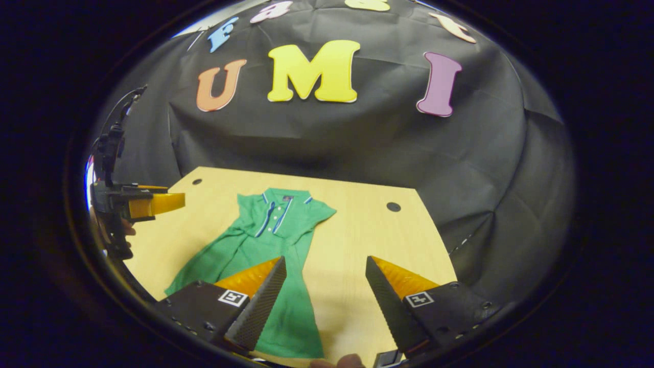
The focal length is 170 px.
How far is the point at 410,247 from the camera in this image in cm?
38.5

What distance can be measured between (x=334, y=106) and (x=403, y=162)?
14.27 inches

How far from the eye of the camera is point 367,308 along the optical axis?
0.235m

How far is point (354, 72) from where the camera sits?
41.1cm

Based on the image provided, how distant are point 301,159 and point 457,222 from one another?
2.528 ft

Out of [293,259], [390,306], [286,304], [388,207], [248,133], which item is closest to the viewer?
[390,306]

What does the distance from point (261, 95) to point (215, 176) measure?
19.07 inches

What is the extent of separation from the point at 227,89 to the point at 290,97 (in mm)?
326

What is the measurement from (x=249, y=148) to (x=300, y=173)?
11.07 inches

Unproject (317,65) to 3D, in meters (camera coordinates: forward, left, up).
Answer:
(0.416, 0.037, 0.483)

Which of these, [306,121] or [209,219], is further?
[306,121]

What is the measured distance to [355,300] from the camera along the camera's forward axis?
0.836 ft

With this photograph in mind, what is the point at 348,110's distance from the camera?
511mm

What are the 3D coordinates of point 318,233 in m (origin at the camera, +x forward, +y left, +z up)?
(0.431, 0.024, -0.140)

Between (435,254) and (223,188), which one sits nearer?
(435,254)

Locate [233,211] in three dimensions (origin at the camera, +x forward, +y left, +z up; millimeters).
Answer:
(476, 312, -86)

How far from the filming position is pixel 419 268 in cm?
31.7

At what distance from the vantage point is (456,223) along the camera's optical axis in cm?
55.6

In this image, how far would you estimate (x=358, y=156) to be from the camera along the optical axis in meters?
0.631

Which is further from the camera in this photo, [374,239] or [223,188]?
[223,188]

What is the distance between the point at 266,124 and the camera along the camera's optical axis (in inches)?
23.59

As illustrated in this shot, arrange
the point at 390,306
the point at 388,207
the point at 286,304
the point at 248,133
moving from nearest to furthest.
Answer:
the point at 390,306
the point at 286,304
the point at 388,207
the point at 248,133

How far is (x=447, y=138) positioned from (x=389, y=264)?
1.974 ft
